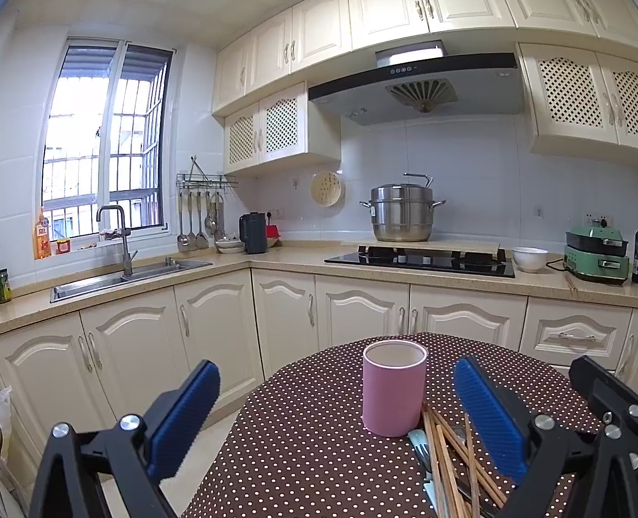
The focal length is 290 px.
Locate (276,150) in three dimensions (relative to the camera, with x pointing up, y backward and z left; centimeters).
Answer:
(62.5, -155.3, 24.6)

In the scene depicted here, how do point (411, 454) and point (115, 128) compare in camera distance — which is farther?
point (115, 128)

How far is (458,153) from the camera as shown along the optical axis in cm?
123.8

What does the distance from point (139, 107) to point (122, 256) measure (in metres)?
1.35

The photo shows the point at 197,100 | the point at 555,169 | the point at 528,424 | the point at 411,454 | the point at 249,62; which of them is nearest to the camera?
the point at 528,424

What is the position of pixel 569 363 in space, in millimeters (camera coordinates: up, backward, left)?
(-324, -608, -813)

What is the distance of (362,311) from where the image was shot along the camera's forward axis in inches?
41.84

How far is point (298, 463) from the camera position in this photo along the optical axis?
27.4cm

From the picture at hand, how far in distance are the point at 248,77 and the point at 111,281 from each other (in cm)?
137.0

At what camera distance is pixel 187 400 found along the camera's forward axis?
3.21 inches

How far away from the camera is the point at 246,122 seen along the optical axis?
1677 mm

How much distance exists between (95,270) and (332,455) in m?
1.53

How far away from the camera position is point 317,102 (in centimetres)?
120.0

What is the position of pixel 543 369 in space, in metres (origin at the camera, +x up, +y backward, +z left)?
(-0.205, -0.387, -0.428)

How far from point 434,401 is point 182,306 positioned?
104.9 centimetres

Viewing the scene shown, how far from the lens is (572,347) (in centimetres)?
60.4

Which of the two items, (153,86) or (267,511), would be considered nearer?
(267,511)

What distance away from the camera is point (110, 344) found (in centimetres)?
82.3

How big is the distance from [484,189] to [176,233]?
5.776 ft

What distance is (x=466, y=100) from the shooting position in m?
1.03

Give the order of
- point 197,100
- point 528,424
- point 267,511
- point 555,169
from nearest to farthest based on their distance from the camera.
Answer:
1. point 528,424
2. point 267,511
3. point 555,169
4. point 197,100

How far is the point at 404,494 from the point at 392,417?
0.348 feet
